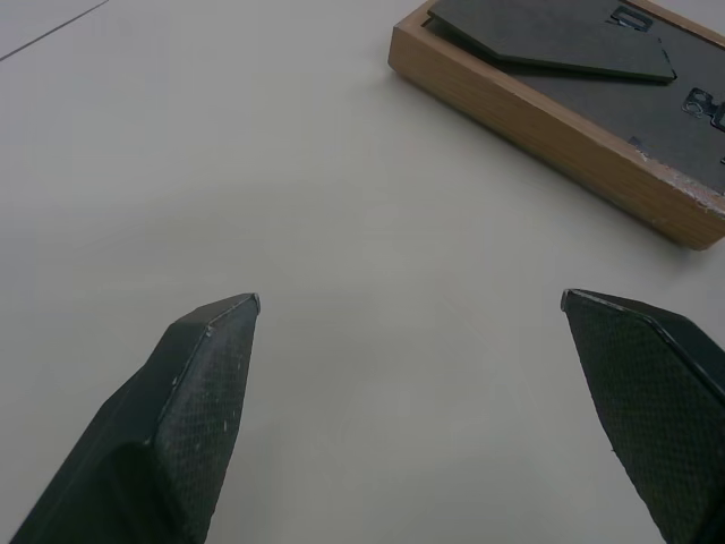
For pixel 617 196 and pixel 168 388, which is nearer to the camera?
pixel 168 388

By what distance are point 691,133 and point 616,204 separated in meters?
0.05

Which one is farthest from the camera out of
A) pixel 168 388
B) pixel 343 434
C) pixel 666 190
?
pixel 666 190

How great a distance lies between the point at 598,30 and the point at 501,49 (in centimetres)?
6.9

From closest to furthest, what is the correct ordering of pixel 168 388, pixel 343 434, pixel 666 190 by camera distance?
1. pixel 168 388
2. pixel 343 434
3. pixel 666 190

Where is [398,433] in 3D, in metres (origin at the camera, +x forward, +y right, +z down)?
(0.122, 0.010, 0.044)

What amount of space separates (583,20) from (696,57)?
6.3 cm

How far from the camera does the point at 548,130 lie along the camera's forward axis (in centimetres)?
19.2

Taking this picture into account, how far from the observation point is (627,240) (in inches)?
7.37

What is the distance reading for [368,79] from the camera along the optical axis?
213mm

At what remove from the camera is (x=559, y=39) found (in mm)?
213

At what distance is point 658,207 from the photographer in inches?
7.27

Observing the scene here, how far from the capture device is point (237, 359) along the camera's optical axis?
3.38 inches

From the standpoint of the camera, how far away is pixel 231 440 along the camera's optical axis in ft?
0.27

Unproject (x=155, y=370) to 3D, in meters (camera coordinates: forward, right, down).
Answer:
(0.064, -0.030, 0.014)

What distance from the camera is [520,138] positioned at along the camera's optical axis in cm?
20.2

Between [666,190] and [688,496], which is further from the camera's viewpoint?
[666,190]

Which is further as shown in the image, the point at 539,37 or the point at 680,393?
the point at 539,37

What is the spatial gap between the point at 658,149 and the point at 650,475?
0.543 feet

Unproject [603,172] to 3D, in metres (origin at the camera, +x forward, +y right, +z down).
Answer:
(0.190, 0.103, -0.043)

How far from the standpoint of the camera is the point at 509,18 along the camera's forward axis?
0.702 feet

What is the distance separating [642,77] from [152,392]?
25.0 centimetres

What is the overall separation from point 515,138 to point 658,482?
0.17m
